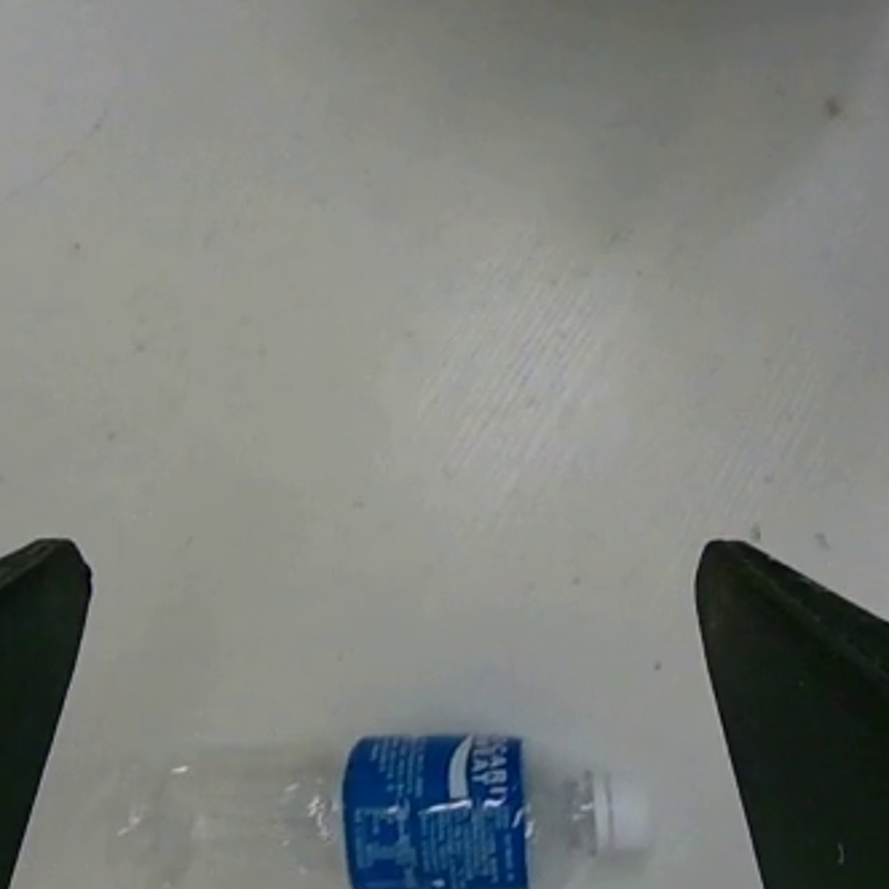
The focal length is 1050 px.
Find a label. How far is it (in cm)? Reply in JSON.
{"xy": [435, 804], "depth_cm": 38.9}
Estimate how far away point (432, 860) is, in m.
0.387
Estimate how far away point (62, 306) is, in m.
0.511
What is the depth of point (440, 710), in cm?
45.2
